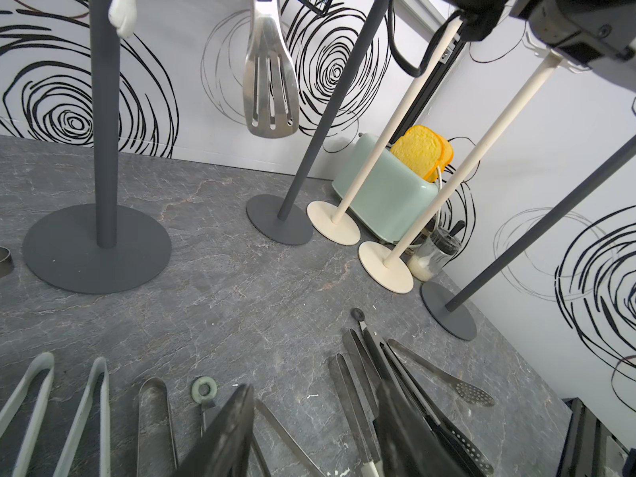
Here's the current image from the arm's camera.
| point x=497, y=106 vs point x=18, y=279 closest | Point x=18, y=279. |
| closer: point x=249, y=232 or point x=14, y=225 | Point x=14, y=225. |
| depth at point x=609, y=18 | 167 mm. |
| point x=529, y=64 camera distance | 619 mm. |
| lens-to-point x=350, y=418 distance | 314 mm. |
